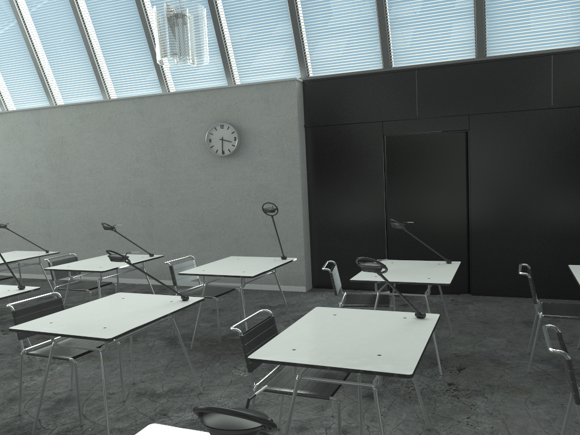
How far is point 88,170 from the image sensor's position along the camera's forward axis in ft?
24.6

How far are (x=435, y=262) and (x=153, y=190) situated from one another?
4.13 meters

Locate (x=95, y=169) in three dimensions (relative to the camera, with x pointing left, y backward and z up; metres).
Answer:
(2.71, -7.44, 0.67)

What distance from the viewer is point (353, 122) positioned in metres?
6.20

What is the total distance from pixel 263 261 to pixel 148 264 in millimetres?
2983

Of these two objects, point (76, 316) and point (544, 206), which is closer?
point (76, 316)

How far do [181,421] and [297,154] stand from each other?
375 centimetres

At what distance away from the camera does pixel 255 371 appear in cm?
392

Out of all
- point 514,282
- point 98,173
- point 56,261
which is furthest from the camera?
point 98,173

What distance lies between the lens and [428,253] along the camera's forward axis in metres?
5.95

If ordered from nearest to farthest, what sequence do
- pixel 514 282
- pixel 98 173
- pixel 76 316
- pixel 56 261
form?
pixel 76 316 < pixel 56 261 < pixel 514 282 < pixel 98 173

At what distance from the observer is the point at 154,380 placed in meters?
3.83

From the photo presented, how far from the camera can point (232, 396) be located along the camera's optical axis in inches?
138

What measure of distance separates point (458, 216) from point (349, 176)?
4.33 ft

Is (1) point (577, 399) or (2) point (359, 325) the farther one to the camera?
(2) point (359, 325)

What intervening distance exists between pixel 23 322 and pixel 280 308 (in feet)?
9.41

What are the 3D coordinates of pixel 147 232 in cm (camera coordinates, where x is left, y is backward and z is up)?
(193, -721, -21)

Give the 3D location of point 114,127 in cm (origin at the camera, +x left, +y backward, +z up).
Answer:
(238, -725, 123)

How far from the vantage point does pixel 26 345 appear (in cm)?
477

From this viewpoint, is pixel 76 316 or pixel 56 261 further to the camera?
pixel 56 261

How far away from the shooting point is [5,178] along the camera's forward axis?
8.10 metres

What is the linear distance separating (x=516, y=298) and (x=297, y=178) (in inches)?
109

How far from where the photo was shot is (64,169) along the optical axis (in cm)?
765
